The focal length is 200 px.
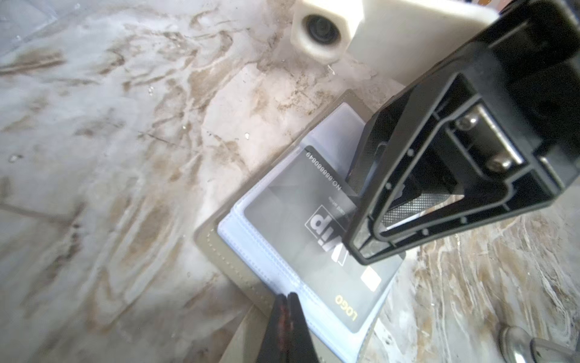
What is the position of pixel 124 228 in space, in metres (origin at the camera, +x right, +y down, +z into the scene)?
(-0.072, 0.016, 0.091)

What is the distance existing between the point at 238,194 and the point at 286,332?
0.068 m

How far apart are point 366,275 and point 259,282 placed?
0.190ft

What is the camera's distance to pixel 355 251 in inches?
3.63

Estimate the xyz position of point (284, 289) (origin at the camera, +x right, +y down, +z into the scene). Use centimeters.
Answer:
(-0.1, 4.5, 9.7)

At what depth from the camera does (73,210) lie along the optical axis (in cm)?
8.7

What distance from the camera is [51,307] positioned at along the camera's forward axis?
7.5 centimetres

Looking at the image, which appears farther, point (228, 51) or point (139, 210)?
point (228, 51)

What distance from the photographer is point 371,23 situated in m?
0.101

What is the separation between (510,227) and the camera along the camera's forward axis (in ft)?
0.677

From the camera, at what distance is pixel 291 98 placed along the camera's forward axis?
0.153m

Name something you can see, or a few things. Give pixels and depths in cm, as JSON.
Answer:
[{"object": "open card holder", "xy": [213, 248], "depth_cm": 9.9}]

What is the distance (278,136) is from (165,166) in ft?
0.227

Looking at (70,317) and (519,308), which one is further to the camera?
(519,308)

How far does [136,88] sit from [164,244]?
83 millimetres

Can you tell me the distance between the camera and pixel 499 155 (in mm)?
76

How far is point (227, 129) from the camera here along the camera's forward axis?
0.126m

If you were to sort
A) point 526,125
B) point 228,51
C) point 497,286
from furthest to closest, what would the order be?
point 497,286 > point 228,51 > point 526,125
